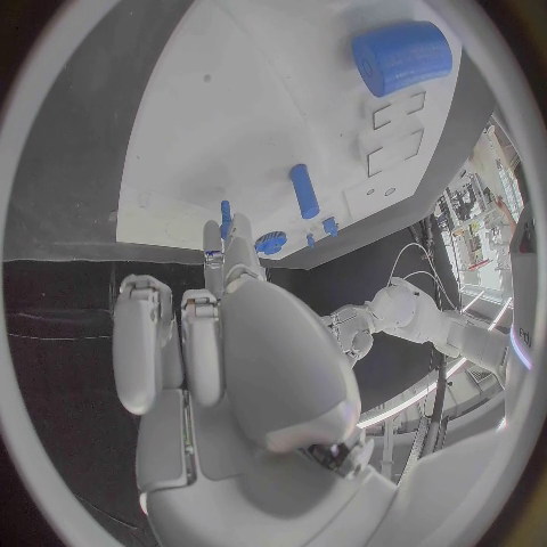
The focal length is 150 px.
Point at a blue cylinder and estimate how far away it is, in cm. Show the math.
Position in the image: (302, 185)
Opposite edges: (296, 166), (312, 217)
Size in the image = sqrt((312 - 296)**2 + (217 - 166)**2) = 53 px
Physical size ~ 4.1 cm
Distance from the camera = focal length * physical size / size in the image = 150 * 4.1 / 53 = 11.6 cm
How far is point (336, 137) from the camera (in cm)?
11.2
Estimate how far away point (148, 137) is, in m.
0.064
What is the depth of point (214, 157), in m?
0.099
